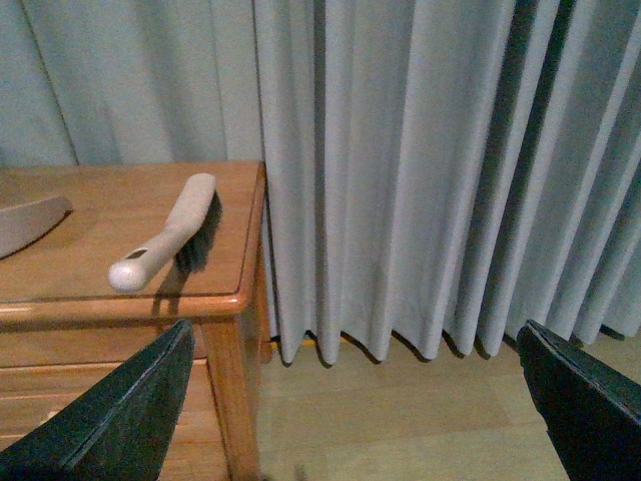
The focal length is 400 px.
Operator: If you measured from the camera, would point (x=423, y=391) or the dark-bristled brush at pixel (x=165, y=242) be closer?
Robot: the dark-bristled brush at pixel (x=165, y=242)
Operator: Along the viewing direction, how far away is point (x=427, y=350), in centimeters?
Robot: 102.8cm
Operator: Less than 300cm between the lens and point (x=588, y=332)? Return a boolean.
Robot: true
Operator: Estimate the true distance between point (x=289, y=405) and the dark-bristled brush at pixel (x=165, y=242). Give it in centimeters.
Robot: 71.7cm
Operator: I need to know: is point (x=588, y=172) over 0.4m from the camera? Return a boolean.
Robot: true
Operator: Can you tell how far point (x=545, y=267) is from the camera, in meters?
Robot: 0.910m
